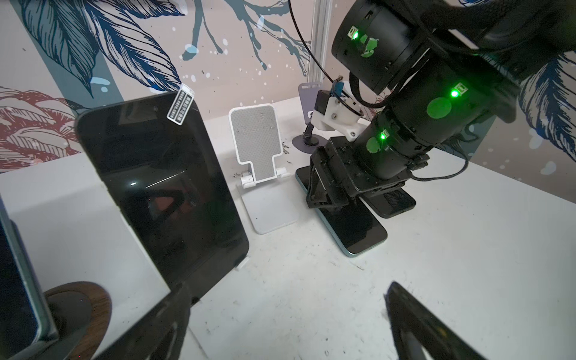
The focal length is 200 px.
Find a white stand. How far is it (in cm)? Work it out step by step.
Pixel: (255, 140)
Opposite edges: (247, 107), (274, 229)
Span in the image = sqrt((274 - 247)^2 + (229 - 107)^2) = 125 px
True span: about 15.4 cm
Depth = focal length * true span / span in the image = 200 * 15.4 / 125 = 24.6 cm
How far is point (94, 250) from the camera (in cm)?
23.8
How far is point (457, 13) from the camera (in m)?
0.129
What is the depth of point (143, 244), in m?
0.138
